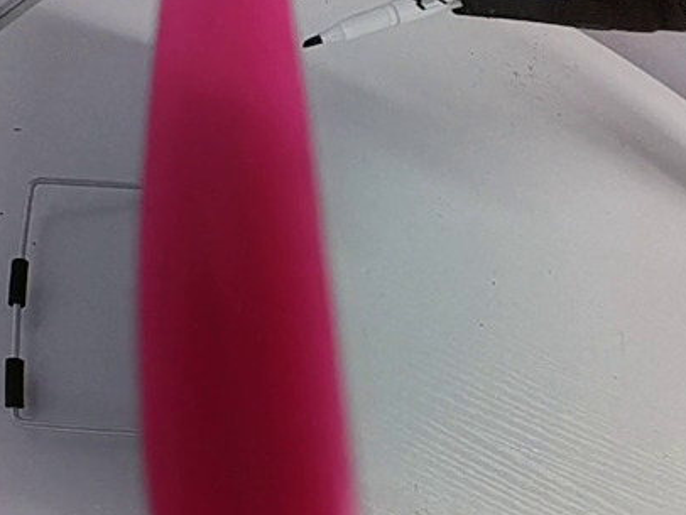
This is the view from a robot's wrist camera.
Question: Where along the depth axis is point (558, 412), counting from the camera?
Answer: Roughly 13.6 inches

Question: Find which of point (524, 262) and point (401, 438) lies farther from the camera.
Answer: Point (524, 262)

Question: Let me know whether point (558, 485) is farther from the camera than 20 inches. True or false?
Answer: False

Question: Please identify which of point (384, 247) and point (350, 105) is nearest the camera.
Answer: Point (384, 247)

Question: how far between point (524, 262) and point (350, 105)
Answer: Roughly 7.0 inches

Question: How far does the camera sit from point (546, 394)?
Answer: Roughly 13.8 inches

